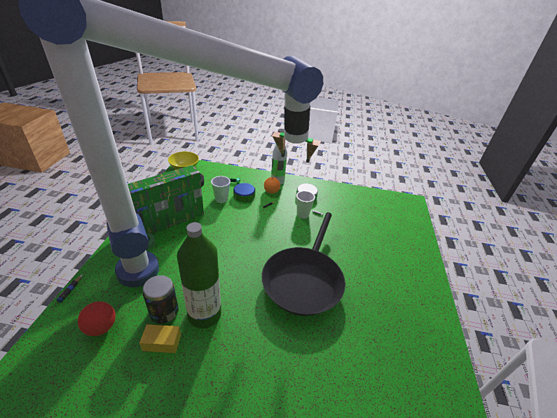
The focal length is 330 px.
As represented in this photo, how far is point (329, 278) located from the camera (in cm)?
99.2

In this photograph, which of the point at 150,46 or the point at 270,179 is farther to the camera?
the point at 270,179

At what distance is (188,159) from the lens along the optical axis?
1439 mm

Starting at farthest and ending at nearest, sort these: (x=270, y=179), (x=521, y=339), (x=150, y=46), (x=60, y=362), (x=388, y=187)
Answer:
1. (x=388, y=187)
2. (x=521, y=339)
3. (x=270, y=179)
4. (x=60, y=362)
5. (x=150, y=46)

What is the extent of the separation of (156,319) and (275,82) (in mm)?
651

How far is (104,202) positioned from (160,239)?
33.5 centimetres

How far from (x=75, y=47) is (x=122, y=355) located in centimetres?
65.7

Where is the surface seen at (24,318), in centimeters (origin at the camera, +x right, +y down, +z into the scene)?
(-113.6, 48.9, 146.9)

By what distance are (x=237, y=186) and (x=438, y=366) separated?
0.867m

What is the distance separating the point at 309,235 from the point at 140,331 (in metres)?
0.594

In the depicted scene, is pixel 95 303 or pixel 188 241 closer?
pixel 188 241

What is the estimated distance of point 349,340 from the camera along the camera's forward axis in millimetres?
843

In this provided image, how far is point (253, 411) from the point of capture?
700 mm

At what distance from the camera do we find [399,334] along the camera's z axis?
2.846 ft

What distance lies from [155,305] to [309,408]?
0.423 m

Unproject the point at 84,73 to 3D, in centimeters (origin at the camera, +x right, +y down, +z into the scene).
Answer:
(-34.9, -24.4, 59.0)

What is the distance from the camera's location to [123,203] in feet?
2.548

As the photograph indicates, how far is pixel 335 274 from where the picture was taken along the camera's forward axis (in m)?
0.976

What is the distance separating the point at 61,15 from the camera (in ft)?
1.687

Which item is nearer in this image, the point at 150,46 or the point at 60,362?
the point at 150,46

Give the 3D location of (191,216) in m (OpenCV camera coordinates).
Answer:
(-0.306, 0.027, 1.154)

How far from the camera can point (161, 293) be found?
783 mm

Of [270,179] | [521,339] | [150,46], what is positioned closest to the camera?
[150,46]
